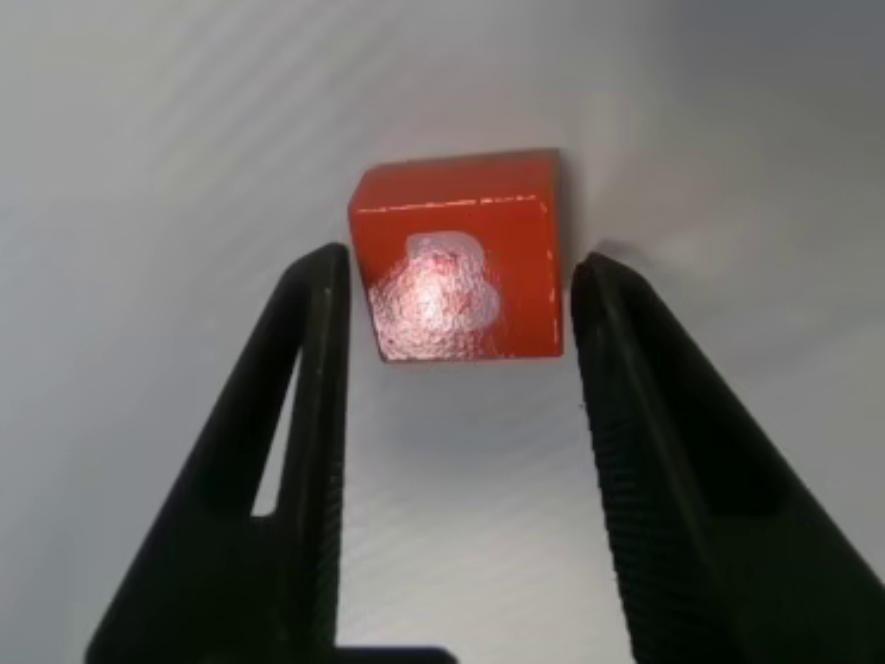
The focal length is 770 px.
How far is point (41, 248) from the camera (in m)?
0.143
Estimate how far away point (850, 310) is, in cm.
12.9
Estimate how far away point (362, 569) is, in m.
0.175
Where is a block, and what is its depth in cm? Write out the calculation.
Location: (450, 215)
Endpoints: (452, 158), (460, 358)
Size in the image = √((460 - 452)² + (358 - 158)²) = 200 px
Real size ≈ 3.2 cm
Distance from the camera = focal length × real size / size in the image = 770 × 3.2 / 200 = 12.3 cm
